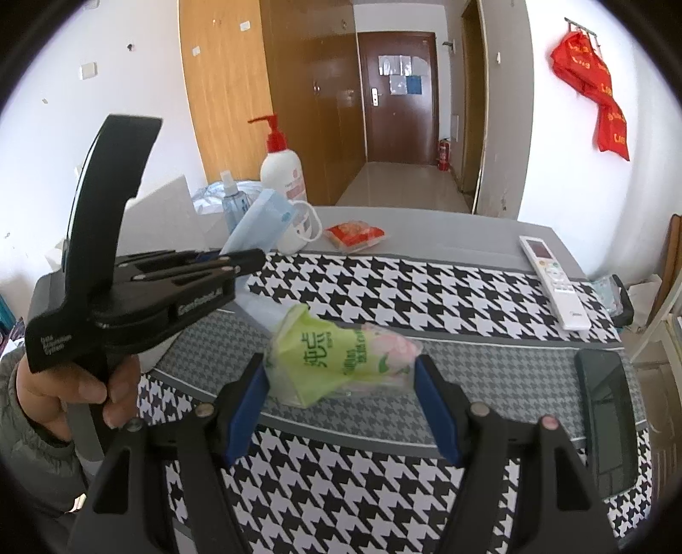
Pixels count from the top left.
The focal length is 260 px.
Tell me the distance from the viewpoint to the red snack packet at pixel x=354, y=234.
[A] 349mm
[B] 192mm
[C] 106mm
[A]

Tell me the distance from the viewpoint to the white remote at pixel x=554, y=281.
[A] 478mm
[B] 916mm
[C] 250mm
[C]

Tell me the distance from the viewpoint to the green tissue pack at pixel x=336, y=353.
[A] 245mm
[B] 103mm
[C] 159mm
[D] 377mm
[B]

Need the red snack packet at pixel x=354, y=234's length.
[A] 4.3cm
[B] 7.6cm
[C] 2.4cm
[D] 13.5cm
[B]

